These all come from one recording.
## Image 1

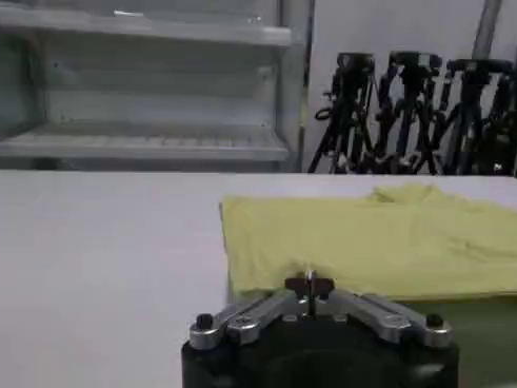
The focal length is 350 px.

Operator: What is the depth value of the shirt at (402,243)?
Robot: The distance between the camera and the shirt at (402,243) comes out to 45.6 centimeters.
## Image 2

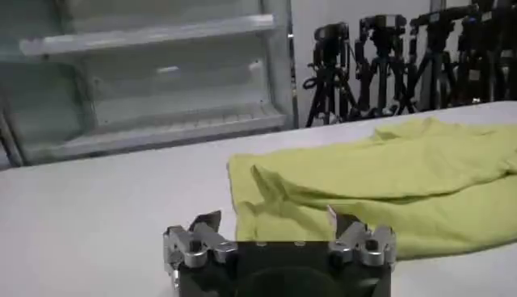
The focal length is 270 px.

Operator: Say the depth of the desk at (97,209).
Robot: The desk at (97,209) is at a depth of 34.7 centimeters.
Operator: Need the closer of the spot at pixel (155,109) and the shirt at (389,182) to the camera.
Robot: Of the spot at pixel (155,109) and the shirt at (389,182), nearest the camera position is the shirt at (389,182).
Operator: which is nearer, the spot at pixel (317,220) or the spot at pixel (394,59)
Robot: In the comparison between the spot at pixel (317,220) and the spot at pixel (394,59), the closer to the camera is the spot at pixel (317,220).
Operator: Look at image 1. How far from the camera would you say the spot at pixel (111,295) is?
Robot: The spot at pixel (111,295) has a depth from the camera of 34.9 centimeters.
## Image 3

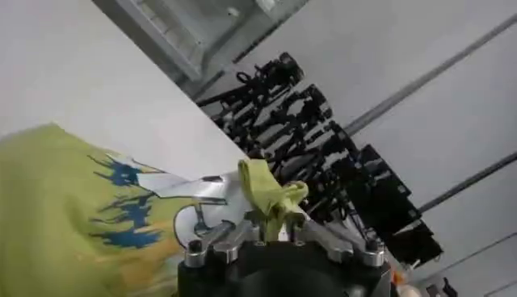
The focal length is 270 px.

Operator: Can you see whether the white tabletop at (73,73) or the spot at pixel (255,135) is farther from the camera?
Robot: Between the white tabletop at (73,73) and the spot at pixel (255,135), the object deeper in the scene is the spot at pixel (255,135).
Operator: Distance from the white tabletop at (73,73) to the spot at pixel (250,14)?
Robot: The distance from the spot at pixel (250,14) to the white tabletop at (73,73) is 109.6 centimeters.
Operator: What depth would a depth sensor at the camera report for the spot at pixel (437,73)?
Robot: The camera depth at the spot at pixel (437,73) is 184.2 centimeters.
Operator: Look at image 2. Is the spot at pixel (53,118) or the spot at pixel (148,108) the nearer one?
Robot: Between the spot at pixel (53,118) and the spot at pixel (148,108), the one closer to the camera is the spot at pixel (53,118).
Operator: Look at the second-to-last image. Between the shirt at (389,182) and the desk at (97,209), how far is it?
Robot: The desk at (97,209) and the shirt at (389,182) sit about 37.6 centimeters from each other.
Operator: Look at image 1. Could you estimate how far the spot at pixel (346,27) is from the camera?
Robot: In camera coordinates, the spot at pixel (346,27) has a depth of 162.7 centimeters.
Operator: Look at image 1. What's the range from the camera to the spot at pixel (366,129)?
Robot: The spot at pixel (366,129) lies at roughly 118.5 centimeters from the camera.
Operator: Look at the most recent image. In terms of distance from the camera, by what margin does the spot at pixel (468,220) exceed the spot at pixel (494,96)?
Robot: With the spot at pixel (494,96) set to zero depth, the spot at pixel (468,220) sits at 69.0 centimeters.
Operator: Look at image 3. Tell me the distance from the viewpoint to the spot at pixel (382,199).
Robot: The distance between the lens and the spot at pixel (382,199) is 167.7 centimeters.
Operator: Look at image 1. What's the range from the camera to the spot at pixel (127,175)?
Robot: Along the camera's viewing axis, the spot at pixel (127,175) is 69.1 centimeters out.
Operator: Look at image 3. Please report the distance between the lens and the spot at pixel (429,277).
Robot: The estimated depth of the spot at pixel (429,277) from the camera is 300.7 centimeters.
